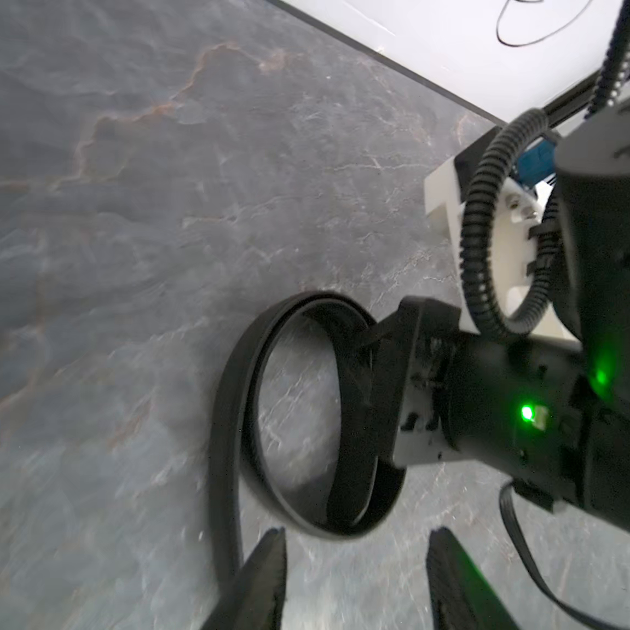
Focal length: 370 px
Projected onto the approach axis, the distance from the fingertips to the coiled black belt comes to 0.163 m.
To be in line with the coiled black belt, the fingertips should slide 0.018 m to the left.
